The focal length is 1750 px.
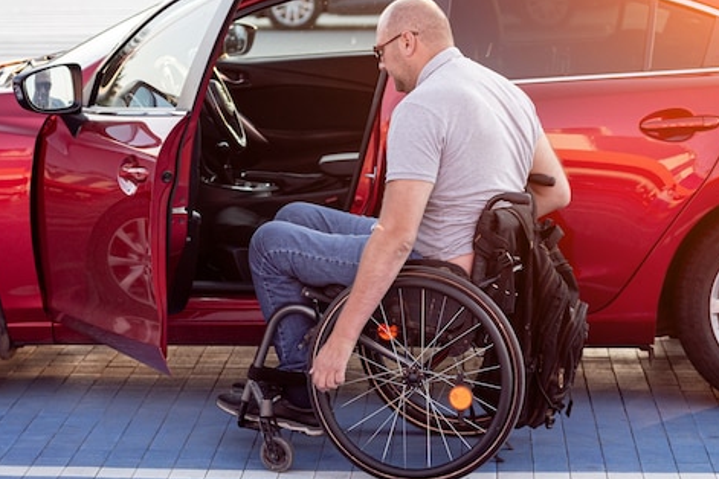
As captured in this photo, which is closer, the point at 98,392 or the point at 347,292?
the point at 347,292

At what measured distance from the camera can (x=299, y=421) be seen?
5585mm

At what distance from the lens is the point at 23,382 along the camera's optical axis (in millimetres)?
6626

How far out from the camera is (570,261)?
6.01m

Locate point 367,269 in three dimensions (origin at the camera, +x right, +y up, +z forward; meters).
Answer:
(0.02, -0.09, 5.19)

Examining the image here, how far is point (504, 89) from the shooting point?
5472 mm

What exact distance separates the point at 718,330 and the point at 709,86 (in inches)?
33.6

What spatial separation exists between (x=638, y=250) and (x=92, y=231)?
186 centimetres

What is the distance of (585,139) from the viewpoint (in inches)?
233

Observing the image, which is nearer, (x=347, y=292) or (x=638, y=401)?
(x=347, y=292)

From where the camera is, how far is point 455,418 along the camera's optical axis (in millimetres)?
5638

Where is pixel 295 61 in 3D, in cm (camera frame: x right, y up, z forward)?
(-28, 78, 766)

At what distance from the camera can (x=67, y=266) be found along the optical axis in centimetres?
605

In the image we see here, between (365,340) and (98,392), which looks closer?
(365,340)

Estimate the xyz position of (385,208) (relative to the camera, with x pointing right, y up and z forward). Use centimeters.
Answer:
(8, 9, 521)

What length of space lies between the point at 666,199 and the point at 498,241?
0.90 meters

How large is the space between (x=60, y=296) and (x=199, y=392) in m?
0.68

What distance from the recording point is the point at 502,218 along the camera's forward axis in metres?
5.29

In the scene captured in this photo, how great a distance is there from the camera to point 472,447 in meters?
5.42

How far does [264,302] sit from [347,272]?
0.30 metres

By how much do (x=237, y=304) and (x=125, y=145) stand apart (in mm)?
685
